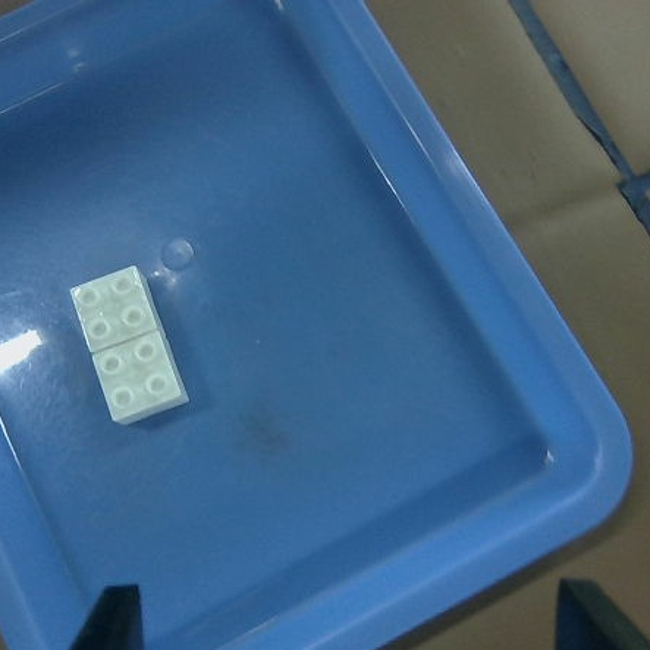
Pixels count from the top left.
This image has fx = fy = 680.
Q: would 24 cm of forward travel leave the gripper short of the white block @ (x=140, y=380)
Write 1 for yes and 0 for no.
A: 0
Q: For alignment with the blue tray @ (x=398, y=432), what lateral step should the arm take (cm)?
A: 3.5 cm right.
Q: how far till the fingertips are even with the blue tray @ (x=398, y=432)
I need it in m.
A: Approximately 0.153 m.
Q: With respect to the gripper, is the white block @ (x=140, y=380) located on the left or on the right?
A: Left.
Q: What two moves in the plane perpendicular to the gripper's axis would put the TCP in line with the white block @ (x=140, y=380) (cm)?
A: 8.1 cm left, then 2.9 cm up.
